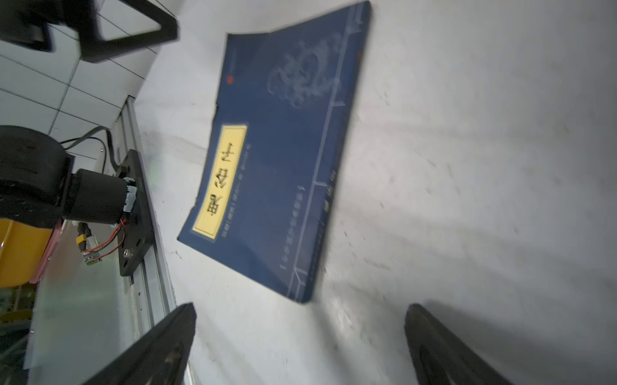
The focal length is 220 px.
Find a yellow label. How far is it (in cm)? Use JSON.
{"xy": [210, 215], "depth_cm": 18.2}
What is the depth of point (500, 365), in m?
0.079
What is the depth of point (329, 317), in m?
0.118
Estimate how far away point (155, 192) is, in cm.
28.7
